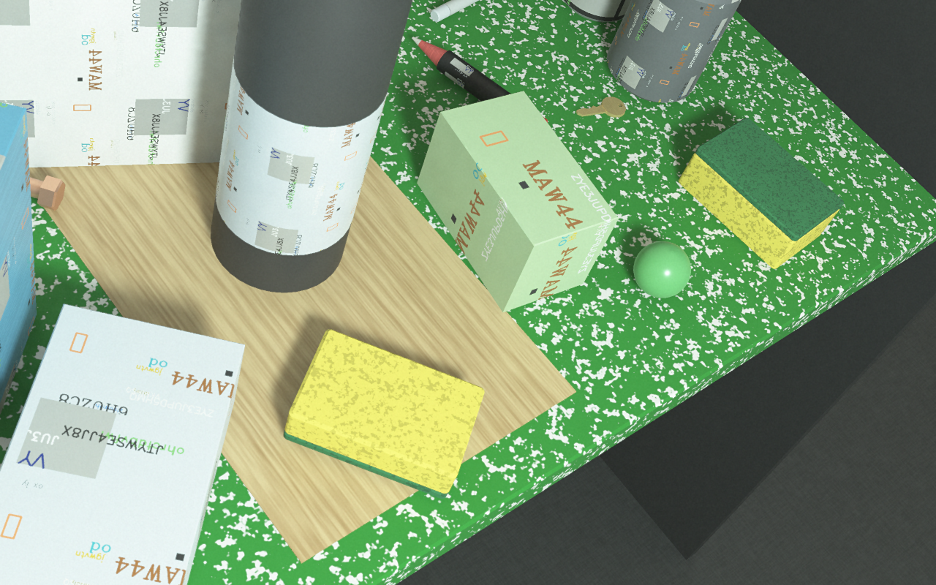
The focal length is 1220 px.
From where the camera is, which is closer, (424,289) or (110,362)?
(110,362)

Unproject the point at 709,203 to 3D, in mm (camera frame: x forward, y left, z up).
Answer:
(922, -183, 67)

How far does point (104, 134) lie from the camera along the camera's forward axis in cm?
78.5

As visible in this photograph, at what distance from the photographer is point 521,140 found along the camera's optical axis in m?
0.815

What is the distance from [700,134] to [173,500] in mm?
547

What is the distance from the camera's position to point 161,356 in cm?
66.1

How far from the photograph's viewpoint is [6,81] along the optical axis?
2.388 feet

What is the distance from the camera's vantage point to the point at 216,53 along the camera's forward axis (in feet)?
2.468

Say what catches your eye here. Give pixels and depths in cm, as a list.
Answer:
- key (605, 107): 96.4 cm
- ball (662, 269): 83.3 cm

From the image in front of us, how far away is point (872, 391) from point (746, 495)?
526mm

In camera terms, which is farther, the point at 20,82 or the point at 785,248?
the point at 785,248

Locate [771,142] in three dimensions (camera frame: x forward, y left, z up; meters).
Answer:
(0.931, -0.232, 0.115)

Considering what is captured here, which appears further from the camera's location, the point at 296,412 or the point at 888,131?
the point at 888,131

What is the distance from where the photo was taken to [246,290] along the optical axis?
77.9 centimetres

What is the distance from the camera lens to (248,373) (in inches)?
29.25

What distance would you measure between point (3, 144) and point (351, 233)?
0.290 meters

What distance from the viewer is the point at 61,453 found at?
61.4 centimetres

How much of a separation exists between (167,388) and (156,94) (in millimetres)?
215
